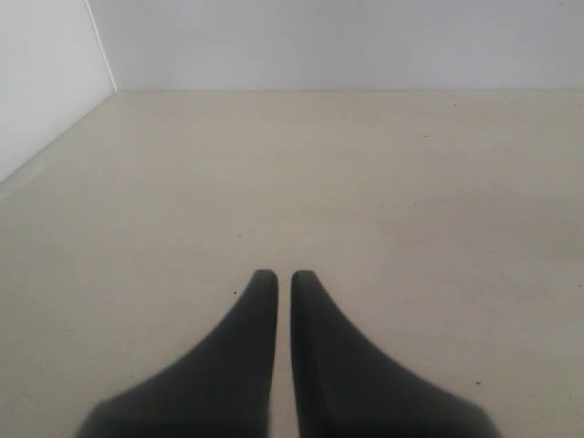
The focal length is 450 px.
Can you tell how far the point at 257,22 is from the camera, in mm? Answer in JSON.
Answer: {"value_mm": 658}
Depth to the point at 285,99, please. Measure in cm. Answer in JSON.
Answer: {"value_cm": 68.8}
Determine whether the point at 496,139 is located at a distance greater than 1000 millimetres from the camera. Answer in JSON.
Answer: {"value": false}
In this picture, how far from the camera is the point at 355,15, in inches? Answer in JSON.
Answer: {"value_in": 24.5}
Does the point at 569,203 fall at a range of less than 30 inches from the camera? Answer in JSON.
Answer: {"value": true}
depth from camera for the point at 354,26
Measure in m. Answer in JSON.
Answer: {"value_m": 0.632}
